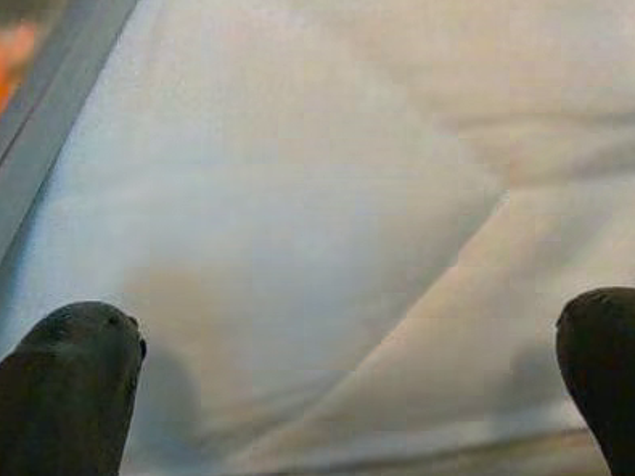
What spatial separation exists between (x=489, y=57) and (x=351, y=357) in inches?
2.80

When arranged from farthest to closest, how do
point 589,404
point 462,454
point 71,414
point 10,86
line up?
point 462,454, point 10,86, point 589,404, point 71,414

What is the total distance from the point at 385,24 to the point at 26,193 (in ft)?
0.27

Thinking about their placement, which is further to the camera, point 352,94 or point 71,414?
point 352,94

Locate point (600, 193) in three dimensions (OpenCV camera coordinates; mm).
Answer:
(62, -9, 144)

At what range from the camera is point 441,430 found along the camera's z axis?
6.57 inches

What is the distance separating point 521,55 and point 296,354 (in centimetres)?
8.0

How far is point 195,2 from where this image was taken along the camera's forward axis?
5.43 inches

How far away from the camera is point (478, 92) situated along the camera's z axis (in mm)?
140

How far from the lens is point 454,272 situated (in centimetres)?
14.4

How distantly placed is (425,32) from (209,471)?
0.380 feet

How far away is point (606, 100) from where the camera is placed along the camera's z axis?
0.467 feet

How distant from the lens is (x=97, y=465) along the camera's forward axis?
7.9 centimetres

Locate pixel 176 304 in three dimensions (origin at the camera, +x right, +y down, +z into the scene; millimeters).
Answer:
(-30, 14, 135)

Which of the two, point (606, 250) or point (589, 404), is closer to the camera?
point (589, 404)

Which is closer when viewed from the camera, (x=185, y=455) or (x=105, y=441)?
(x=105, y=441)

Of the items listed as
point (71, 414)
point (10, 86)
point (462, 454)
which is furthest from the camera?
point (462, 454)

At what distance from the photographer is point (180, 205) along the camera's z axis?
13.3cm

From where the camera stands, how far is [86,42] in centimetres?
13.3

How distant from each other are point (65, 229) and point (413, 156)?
0.239ft

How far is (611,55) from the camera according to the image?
0.14 m

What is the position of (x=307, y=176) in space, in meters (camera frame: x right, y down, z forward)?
(-0.002, -0.012, 0.137)

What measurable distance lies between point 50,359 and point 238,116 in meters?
0.07
